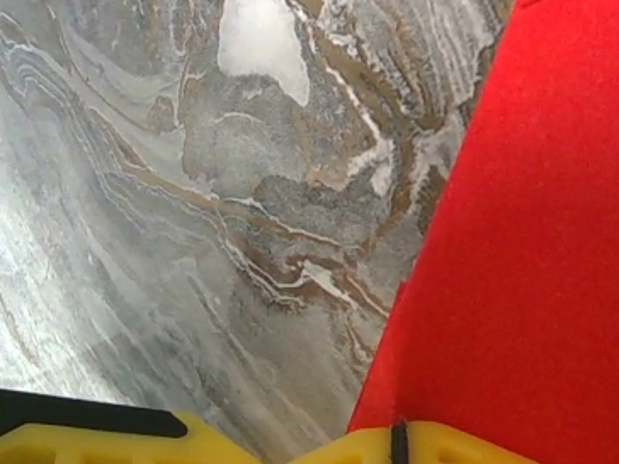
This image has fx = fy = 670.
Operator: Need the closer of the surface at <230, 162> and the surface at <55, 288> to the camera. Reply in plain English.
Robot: The surface at <230, 162> is the nearer one.
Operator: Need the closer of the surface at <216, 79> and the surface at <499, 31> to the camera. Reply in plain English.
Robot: The surface at <499, 31> is the nearer one.
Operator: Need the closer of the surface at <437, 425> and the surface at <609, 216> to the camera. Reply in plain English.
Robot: The surface at <609, 216> is the nearer one.
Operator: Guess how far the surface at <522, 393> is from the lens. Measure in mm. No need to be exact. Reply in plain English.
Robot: Around 75 mm.
